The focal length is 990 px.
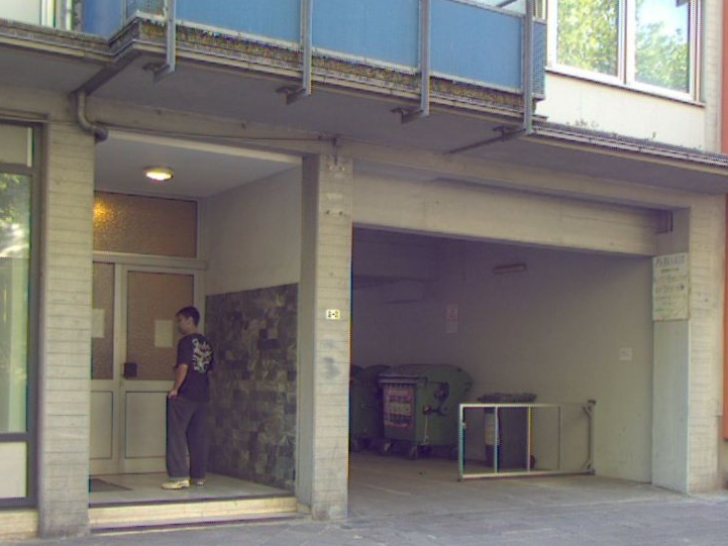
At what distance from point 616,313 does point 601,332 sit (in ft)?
1.07

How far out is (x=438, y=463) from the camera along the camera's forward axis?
13555 millimetres

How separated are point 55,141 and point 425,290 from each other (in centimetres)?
958

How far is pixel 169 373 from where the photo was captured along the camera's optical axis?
9624 mm

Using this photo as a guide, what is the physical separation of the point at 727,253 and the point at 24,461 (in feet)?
28.9

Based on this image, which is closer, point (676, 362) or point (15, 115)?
point (15, 115)

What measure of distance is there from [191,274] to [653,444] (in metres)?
6.10

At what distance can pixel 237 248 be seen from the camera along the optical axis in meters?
10.7

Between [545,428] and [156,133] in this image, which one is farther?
[545,428]

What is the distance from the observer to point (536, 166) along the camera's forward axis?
1110cm

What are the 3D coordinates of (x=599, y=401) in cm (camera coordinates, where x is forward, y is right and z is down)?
(1356, 317, 168)

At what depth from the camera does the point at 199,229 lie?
37.9 ft

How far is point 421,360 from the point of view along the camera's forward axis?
1523 cm

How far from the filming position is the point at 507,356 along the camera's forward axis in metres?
15.2

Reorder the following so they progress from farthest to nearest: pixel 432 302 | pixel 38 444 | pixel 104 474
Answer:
1. pixel 432 302
2. pixel 104 474
3. pixel 38 444

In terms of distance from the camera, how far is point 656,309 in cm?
1266

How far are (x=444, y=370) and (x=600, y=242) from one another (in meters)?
3.84

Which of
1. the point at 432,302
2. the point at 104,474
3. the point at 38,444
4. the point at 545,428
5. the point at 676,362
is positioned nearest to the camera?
the point at 38,444

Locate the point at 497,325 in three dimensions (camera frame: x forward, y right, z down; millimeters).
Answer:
(15390, 2024, 785)

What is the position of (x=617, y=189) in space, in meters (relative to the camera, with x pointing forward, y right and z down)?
(11.78, 2.90, -0.91)

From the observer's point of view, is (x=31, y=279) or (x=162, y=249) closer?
(x=31, y=279)

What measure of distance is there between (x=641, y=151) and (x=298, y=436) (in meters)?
4.61

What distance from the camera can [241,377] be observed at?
10406 mm
